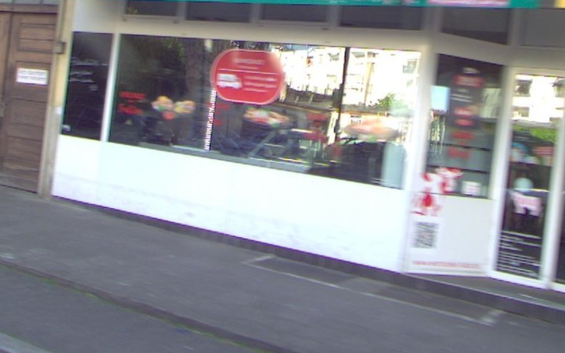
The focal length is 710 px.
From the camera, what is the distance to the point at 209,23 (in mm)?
8356

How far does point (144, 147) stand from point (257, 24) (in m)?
2.11

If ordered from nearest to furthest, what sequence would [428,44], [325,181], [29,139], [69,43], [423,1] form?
1. [423,1]
2. [428,44]
3. [325,181]
4. [69,43]
5. [29,139]

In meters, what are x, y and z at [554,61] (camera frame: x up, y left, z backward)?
(1.14, -2.77, -7.31)

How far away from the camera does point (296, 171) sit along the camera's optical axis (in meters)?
7.88

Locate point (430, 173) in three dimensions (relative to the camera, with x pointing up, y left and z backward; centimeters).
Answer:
(3, -149, -724)

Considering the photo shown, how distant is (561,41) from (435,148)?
165cm

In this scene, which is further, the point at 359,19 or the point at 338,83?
the point at 338,83

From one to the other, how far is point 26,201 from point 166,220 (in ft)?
7.04

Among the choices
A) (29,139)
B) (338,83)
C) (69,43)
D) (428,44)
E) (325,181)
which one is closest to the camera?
(428,44)

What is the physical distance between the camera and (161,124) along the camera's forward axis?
33.2ft

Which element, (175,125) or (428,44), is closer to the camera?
(428,44)

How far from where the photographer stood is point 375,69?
13148 mm

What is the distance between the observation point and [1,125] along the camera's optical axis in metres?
10.4

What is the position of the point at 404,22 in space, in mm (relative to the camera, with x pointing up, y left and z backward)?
(1543, -1255, -7344)

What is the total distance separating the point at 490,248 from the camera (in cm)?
760

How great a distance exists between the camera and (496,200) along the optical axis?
7589mm

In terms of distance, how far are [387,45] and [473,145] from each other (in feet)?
4.50

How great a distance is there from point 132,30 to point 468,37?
413cm

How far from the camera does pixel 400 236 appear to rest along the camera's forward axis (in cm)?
725

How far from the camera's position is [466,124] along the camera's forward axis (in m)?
7.36

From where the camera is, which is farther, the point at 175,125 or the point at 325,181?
the point at 175,125

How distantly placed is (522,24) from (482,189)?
172cm
